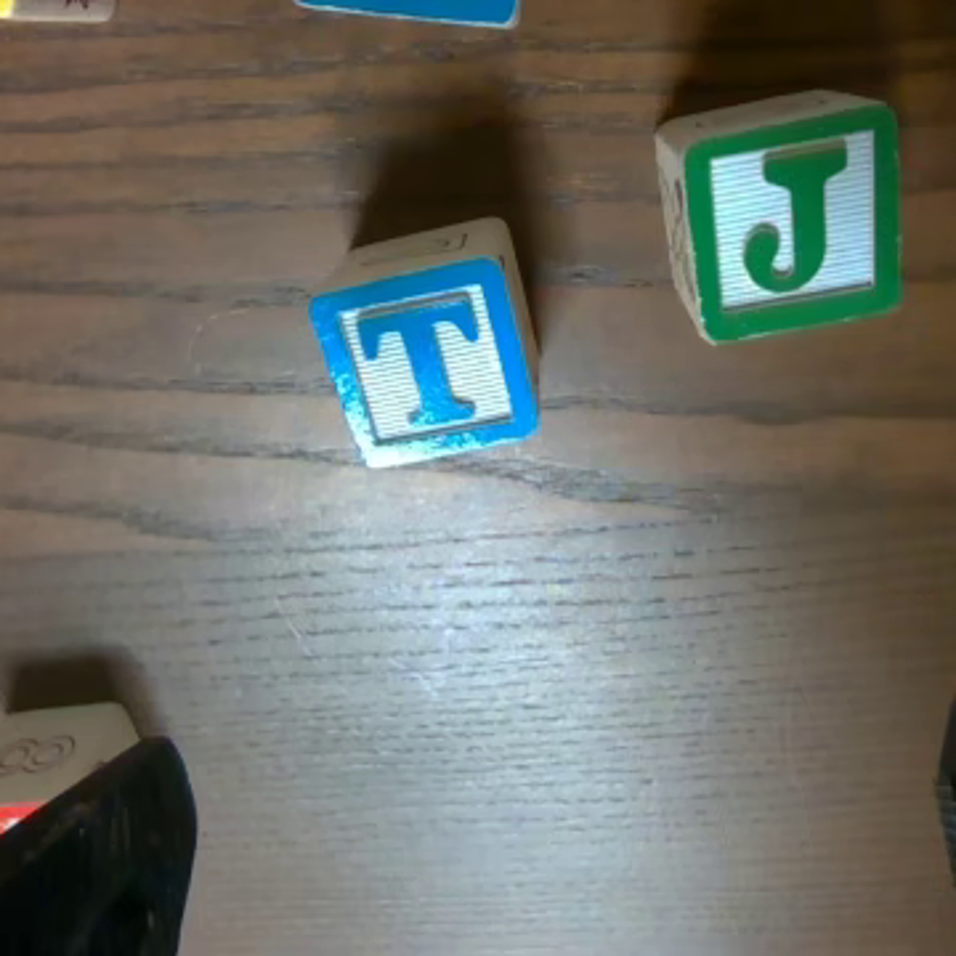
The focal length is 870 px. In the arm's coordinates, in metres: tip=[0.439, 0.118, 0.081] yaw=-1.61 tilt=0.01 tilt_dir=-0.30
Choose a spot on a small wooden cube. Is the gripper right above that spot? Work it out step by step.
Small wooden cube: at (420, 309)
Where the gripper would land: (540, 468)
Gap right in the picture ≈ -0.018 m
Gap up in the picture ≈ 0.040 m
Picture right, in the arm's axes = (cos(yaw), sin(yaw)) = (cos(-1.61), sin(-1.61)) = (-0.039, -0.999)
Picture up, in the arm's axes = (-sin(yaw), cos(yaw)) = (0.999, -0.039)
Move = gap right · picture right + gap up · picture up = -0.018 · (-0.039, -0.999) + 0.040 · (0.999, -0.039) = (0.041, 0.016) m
Goal = tip + move = (0.439, 0.118) + (0.041, 0.016) = (0.480, 0.134) m
Length of the move = √(0.041² + 0.016²) = 0.044 m
Lined up (within 0.02 m)? 0.044 ≥ 0.02, so no
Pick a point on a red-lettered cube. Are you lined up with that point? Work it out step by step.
Red-lettered cube: at (54, 744)
Where the gripper would land: (540, 468)
Gap right in the picture ≈ -0.111 m
Gap up in the picture ≈ -0.064 m
Picture right, in the arm's axes = (cos(yaw), sin(yaw)) = (cos(-1.61), sin(-1.61)) = (-0.039, -0.999)
Picture up, in the arm's axes = (-sin(yaw), cos(yaw)) = (0.999, -0.039)
Move = gap right · picture right + gap up · picture up = -0.111 · (-0.039, -0.999) + (-0.064) · (0.999, -0.039) = (-0.060, 0.113) m
Goal = tip + move = (0.439, 0.118) + (-0.060, 0.113) = (0.379, 0.231) m
Length of the move = √((-0.060)² + 0.113²) = 0.128 m
Lined up (within 0.02 m)? 0.128 ≥ 0.02, so no
